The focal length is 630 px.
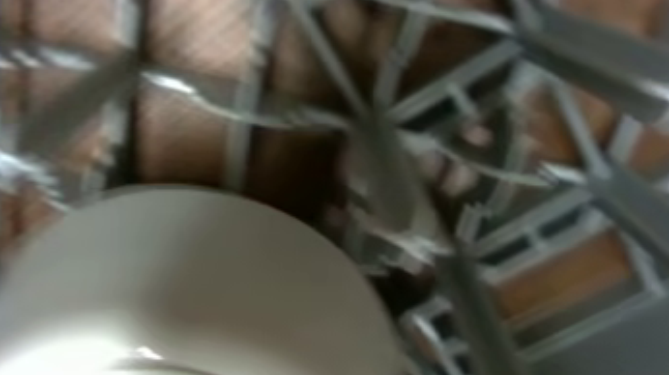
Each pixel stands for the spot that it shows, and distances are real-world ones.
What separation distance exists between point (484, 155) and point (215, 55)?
0.281ft

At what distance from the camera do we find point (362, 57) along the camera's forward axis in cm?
18.4

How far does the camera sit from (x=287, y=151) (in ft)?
0.65

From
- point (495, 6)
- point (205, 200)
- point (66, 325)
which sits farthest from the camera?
point (495, 6)

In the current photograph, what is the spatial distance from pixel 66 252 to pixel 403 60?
0.341 ft

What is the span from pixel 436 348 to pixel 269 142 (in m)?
0.09

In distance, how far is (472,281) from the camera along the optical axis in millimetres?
193

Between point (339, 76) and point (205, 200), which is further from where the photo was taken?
point (339, 76)

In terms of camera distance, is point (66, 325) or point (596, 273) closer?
point (66, 325)

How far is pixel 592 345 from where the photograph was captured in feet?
0.68

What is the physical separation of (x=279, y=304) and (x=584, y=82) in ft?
0.32

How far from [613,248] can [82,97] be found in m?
0.17

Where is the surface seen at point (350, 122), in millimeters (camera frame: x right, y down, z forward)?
(5, -19, 189)

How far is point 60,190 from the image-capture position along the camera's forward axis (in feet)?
0.63

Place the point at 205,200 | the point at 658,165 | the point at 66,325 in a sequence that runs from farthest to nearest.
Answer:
the point at 658,165, the point at 205,200, the point at 66,325

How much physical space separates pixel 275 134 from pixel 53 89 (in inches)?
2.69

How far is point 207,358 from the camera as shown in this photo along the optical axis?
0.12 m

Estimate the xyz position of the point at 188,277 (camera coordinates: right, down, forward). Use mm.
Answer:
(-31, 19, 132)

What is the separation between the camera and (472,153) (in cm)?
19.2

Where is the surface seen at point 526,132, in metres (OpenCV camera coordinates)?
(0.057, -0.016, 0.191)

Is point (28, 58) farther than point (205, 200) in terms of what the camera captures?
Yes

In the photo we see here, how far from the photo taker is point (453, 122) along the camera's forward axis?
0.19m

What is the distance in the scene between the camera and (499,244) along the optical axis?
20.4cm
